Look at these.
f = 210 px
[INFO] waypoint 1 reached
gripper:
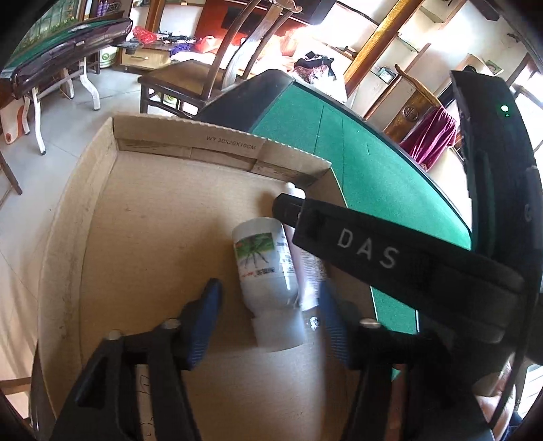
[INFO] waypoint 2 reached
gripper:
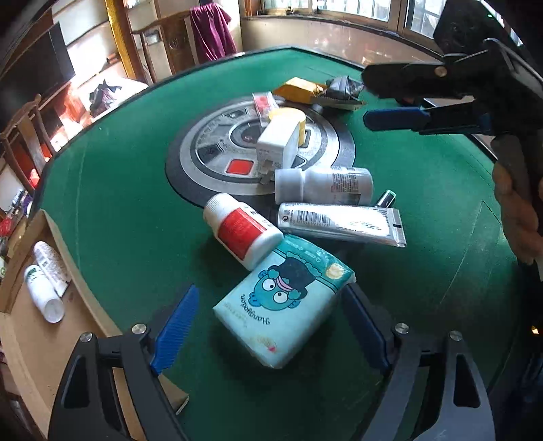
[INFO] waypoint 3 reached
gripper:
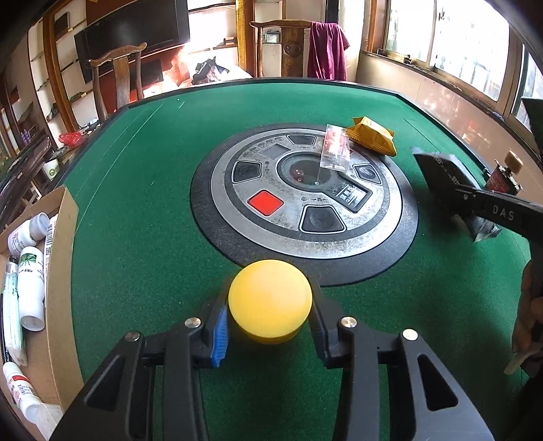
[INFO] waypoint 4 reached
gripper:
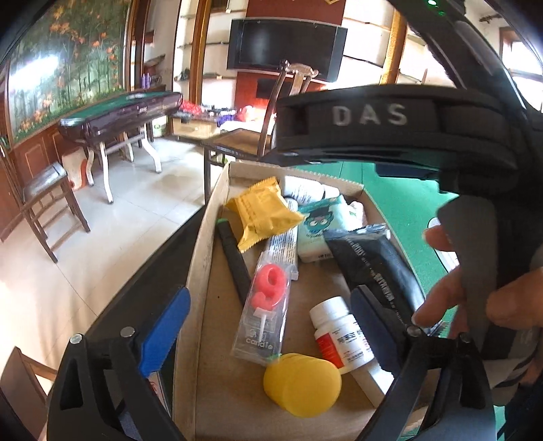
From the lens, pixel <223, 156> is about 112 centimetres away.
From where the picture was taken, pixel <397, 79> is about 137 centimetres away.
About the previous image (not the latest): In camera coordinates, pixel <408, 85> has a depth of 99 centimetres.
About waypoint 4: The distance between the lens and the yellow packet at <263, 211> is 19 centimetres.
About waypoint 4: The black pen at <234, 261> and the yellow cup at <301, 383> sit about 12 centimetres from each other.
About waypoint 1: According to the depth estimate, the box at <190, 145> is 15 centimetres from the camera.
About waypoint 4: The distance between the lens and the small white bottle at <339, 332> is 12 centimetres.
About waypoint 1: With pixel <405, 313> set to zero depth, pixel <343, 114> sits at 21 centimetres.
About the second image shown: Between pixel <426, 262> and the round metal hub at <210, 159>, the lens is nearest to pixel <426, 262>.
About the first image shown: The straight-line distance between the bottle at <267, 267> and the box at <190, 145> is 11 centimetres.
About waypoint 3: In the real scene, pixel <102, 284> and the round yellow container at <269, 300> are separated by 14 centimetres, point to point.
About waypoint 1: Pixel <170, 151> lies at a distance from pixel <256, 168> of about 8 centimetres.
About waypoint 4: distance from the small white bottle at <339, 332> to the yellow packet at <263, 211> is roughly 12 centimetres
